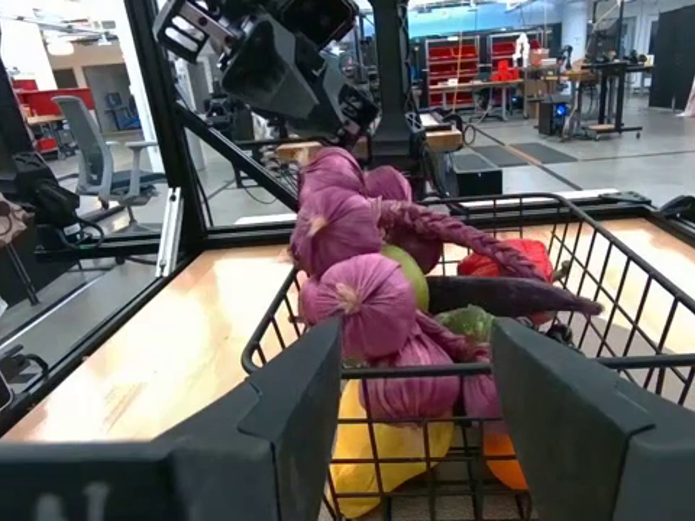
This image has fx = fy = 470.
From the look of it, the surface at (x=243, y=287) is 0.64 m from the camera.
In camera coordinates, the surface at (x=540, y=89) has a depth of 5.31 m.
Straight-line distance, the surface at (x=258, y=317) to the surface at (x=243, y=287): 0.10 m.
Between the surface at (x=303, y=94) and the surface at (x=258, y=317), the more distant from the lens is the surface at (x=258, y=317).
